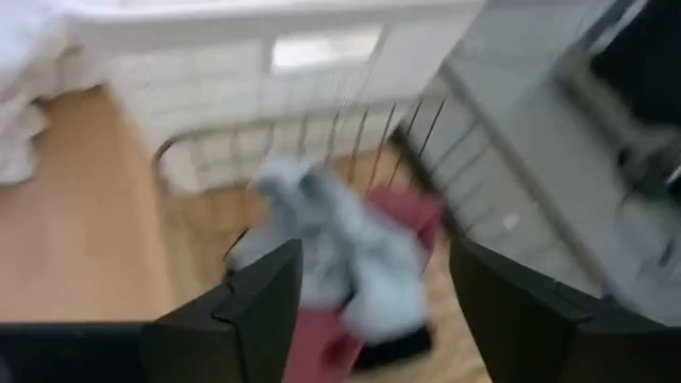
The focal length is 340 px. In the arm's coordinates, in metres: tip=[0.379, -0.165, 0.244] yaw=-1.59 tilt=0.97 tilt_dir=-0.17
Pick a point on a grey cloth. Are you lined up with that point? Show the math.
Grey cloth: at (331, 239)
Where the gripper would land, going straight down: (310, 345)
Error right in the picture ≈ 0.008 m
Error up in the picture ≈ 0.068 m
Picture right, in the arm's axes = (cos(yaw), sin(yaw)) = (cos(-1.59), sin(-1.59)) = (-0.019, -1.000)
Picture up, in the arm's axes = (-sin(yaw), cos(yaw)) = (1.000, -0.019)
Move = error right × picture right + error up × picture up = 0.008 × (-0.019, -1.000) + 0.068 × (1.000, -0.019) = (0.068, -0.009) m
Goal = tip + move = (0.379, -0.165) + (0.068, -0.009) = (0.447, -0.174) m
Length of the move = √(0.068² + (-0.009)²) = 0.069 m
Lined up (within 0.02 m)? 0.069 ≥ 0.02, so no
